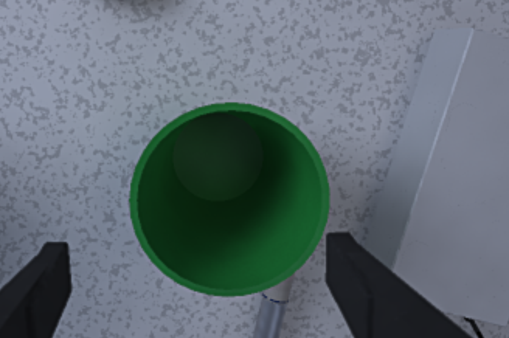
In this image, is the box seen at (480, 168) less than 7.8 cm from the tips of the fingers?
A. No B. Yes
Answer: A
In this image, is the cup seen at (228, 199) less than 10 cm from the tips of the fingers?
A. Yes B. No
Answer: B
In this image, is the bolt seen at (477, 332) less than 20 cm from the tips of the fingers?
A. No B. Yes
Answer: A
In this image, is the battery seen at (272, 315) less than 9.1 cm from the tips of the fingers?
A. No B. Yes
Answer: A
